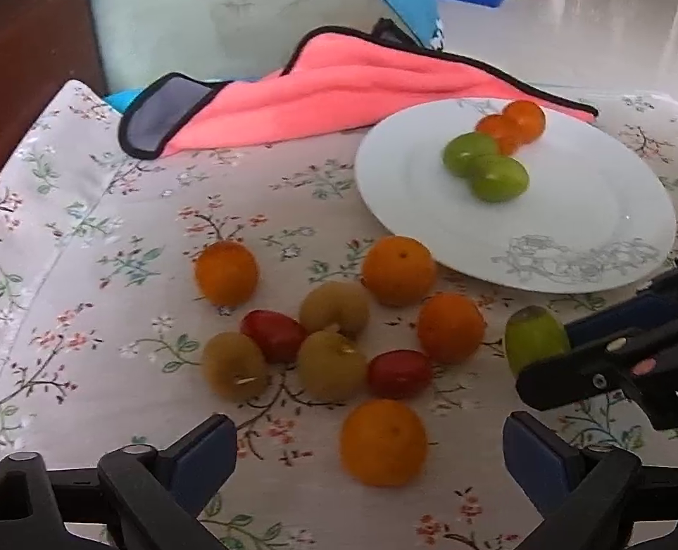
In three-dimensional space, how far apart are the flowered cloth @ (91, 204) and the white plate @ (584, 211)?
31.7 cm
How much extra depth does the flowered cloth @ (91, 204) have over the orange @ (384, 441)?
14.2 cm
camera to the spot at pixel (525, 124) distance pls
33.8 cm
What's the distance to the white plate @ (584, 211) from the camera position?
29.8 cm
What's the depth of the green fruit @ (535, 339) in this frame?
18.6 cm
Would you say the spot at pixel (671, 354) lies more than 5 cm from where the camera is?
yes
Work out how far the spot at pixel (575, 390) is from the camera's viewpoint.
16.5 cm
